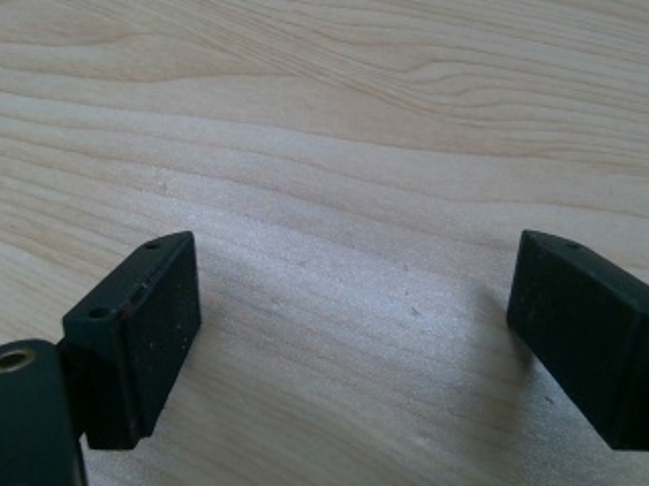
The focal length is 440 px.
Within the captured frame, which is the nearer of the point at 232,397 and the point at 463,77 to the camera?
the point at 232,397

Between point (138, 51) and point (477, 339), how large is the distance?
5.45 inches

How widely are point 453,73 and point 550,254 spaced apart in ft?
0.280

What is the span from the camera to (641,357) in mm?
62

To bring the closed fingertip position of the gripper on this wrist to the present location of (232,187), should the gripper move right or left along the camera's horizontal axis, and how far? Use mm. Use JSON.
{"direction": "left", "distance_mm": 33}

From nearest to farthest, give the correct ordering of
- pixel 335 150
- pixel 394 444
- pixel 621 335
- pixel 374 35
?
1. pixel 621 335
2. pixel 394 444
3. pixel 335 150
4. pixel 374 35

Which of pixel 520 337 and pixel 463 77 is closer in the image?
pixel 520 337

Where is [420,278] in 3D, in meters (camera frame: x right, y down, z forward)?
(0.024, 0.009, 0.110)

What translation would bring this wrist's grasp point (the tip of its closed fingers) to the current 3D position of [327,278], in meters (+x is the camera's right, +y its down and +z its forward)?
(-0.006, 0.002, -0.002)

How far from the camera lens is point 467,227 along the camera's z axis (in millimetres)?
117

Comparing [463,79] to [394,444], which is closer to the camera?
[394,444]

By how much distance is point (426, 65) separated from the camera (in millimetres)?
145

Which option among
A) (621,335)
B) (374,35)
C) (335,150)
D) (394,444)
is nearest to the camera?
(621,335)

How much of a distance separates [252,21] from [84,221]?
0.298ft

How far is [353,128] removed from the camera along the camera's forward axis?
0.132m

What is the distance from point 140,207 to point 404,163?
74mm

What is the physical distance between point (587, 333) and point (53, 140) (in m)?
0.143

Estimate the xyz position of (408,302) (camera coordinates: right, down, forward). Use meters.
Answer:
(0.020, 0.015, 0.107)

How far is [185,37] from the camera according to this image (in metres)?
0.150

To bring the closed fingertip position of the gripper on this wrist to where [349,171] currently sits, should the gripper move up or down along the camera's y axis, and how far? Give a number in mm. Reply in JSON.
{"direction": "up", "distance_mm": 27}

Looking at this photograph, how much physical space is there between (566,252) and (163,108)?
0.384 ft

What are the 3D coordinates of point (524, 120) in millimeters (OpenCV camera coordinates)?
(61, -37, 135)

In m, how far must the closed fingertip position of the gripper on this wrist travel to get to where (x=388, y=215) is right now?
0.018

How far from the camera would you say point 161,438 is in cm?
9.3

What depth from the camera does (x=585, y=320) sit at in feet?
0.235

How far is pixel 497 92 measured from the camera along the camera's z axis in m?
0.140

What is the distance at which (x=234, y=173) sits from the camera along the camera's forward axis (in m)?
0.124
